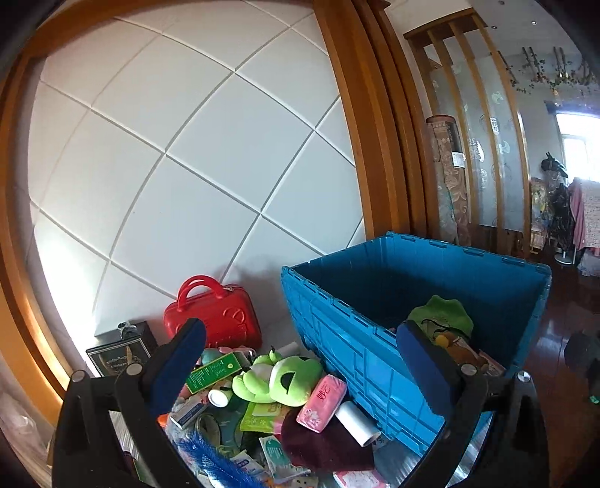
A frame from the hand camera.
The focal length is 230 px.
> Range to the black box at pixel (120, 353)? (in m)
0.557m
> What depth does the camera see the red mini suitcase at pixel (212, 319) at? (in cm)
63.7cm
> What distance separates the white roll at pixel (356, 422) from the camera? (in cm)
33.6cm
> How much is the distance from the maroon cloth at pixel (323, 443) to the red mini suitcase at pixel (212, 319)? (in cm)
46.5cm
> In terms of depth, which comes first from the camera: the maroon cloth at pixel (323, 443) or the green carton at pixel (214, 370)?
the maroon cloth
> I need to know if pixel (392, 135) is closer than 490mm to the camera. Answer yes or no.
no
